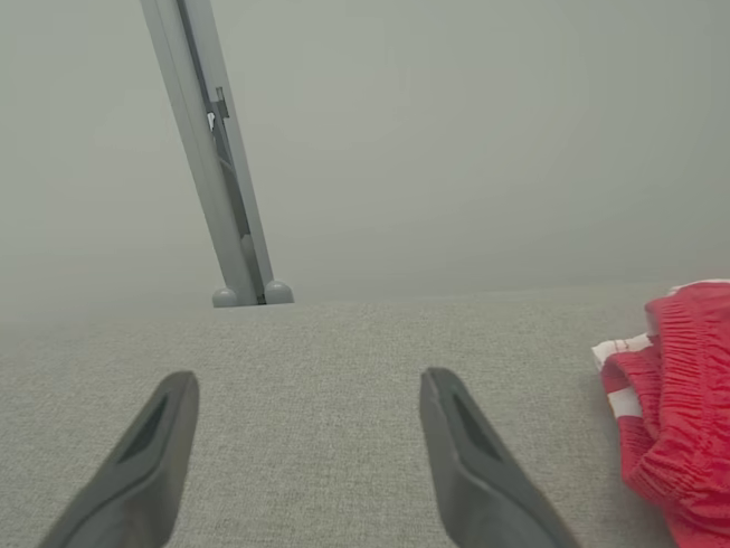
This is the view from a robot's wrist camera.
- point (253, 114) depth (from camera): 62cm.
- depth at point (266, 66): 59cm.
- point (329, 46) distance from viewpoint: 58cm.
